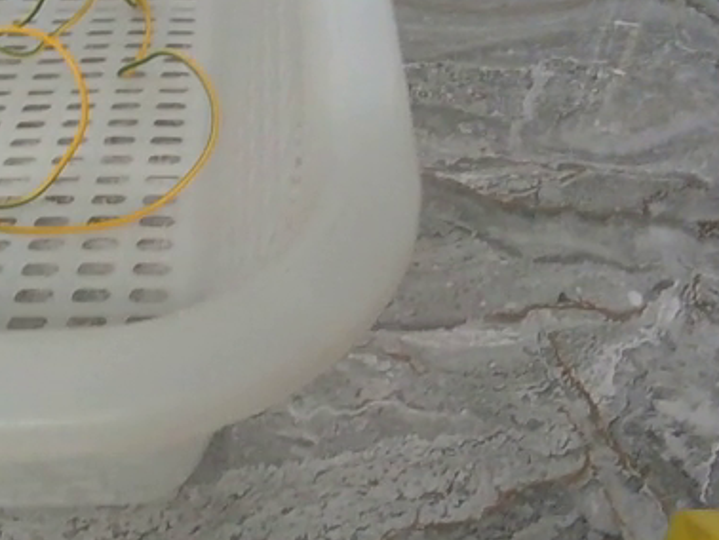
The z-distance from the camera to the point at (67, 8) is 30 centimeters.
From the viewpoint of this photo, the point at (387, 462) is 18 centimeters away.
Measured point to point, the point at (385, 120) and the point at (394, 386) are 11 centimeters apart.
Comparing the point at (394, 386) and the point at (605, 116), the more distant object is the point at (605, 116).
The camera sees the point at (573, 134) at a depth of 27 centimeters.
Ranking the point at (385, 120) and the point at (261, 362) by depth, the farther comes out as the point at (385, 120).
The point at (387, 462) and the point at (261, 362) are 12 centimeters apart.
